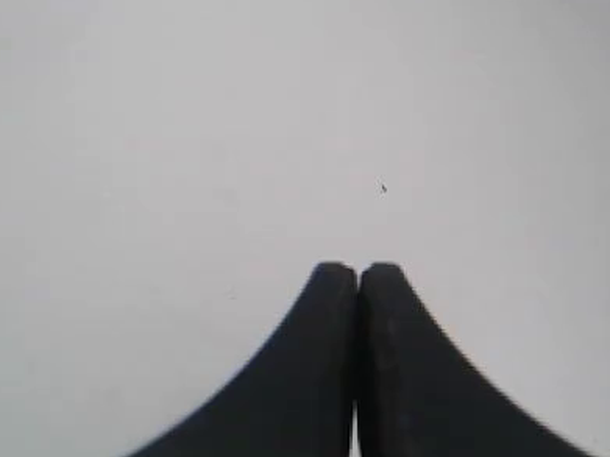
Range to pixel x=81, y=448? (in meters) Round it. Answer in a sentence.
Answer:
The distance from the camera to pixel x=81, y=448 is 0.32 m.
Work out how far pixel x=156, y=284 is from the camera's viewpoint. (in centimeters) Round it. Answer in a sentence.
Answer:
The depth of pixel x=156, y=284 is 38 cm.
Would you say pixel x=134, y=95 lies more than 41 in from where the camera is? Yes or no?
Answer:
No
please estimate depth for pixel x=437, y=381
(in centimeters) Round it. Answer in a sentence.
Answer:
Along the camera's viewing axis, pixel x=437, y=381 is 8 cm out.
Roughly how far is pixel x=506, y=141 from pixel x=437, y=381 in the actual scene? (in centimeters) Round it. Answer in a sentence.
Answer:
Pixel x=437, y=381 lies at a distance from pixel x=506, y=141 of about 41 cm.
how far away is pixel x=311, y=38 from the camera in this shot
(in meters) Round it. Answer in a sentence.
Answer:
Seen from the camera, pixel x=311, y=38 lies at a depth of 0.58 m.
